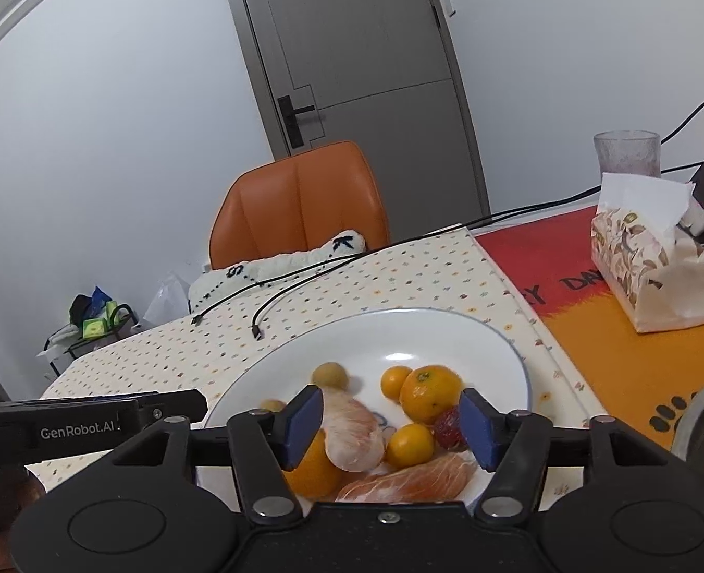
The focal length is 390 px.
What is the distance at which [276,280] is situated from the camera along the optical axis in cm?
57.8

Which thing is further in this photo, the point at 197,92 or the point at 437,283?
the point at 197,92

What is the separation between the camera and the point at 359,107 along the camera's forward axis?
5.134 feet

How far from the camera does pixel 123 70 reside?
1410mm

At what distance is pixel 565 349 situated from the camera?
0.255 m

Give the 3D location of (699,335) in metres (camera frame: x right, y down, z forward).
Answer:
(0.259, 0.034, 0.204)

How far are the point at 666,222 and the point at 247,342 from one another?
1.389ft

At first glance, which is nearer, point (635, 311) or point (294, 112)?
point (635, 311)

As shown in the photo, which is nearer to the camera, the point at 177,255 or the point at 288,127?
the point at 288,127

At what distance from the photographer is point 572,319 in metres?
0.283

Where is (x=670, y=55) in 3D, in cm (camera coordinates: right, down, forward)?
(55.1, -42.9, 42.3)

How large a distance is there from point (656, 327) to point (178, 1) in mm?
2021

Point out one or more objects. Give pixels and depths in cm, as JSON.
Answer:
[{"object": "plate", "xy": [482, 338], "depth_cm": 24.1}]

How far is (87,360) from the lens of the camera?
554 mm

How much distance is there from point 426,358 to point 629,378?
0.146 meters

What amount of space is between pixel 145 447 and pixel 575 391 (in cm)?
23.2

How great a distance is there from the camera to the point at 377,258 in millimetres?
532

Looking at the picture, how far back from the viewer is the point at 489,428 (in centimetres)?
9.2
